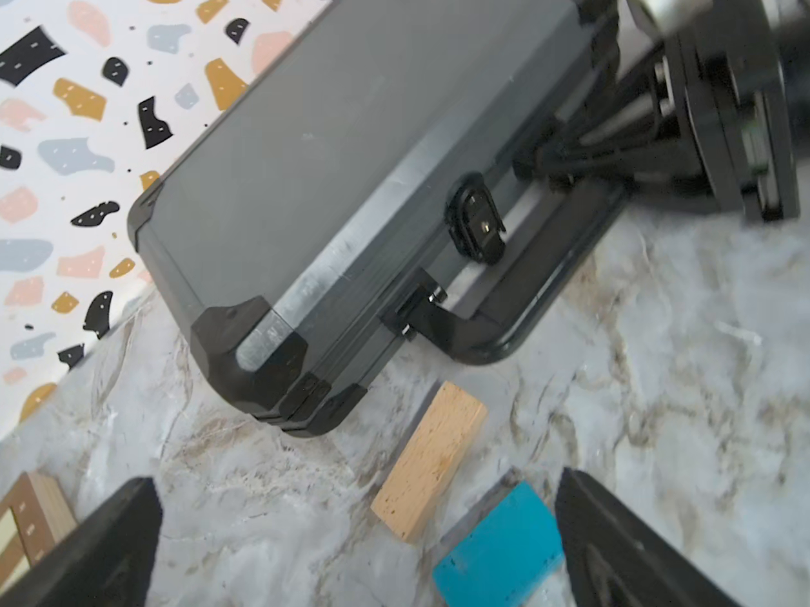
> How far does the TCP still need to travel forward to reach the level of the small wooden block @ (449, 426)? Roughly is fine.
Roughly 0.10 m
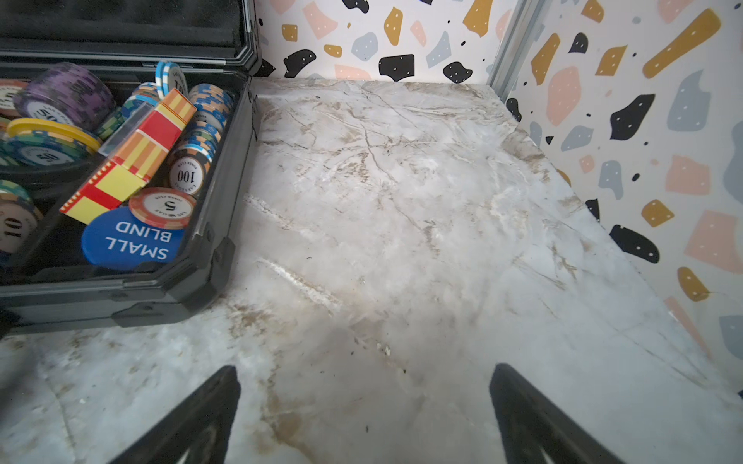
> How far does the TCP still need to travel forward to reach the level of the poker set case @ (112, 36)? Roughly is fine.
Roughly 0.22 m
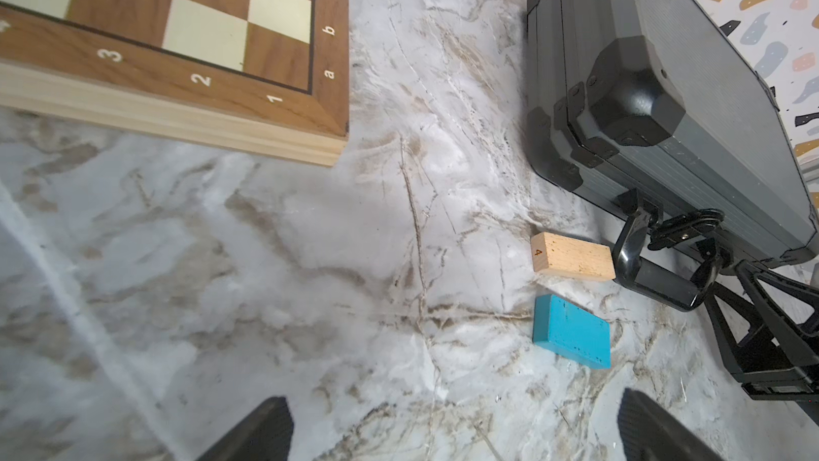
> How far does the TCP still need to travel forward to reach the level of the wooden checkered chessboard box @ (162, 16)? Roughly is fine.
Roughly 0.09 m
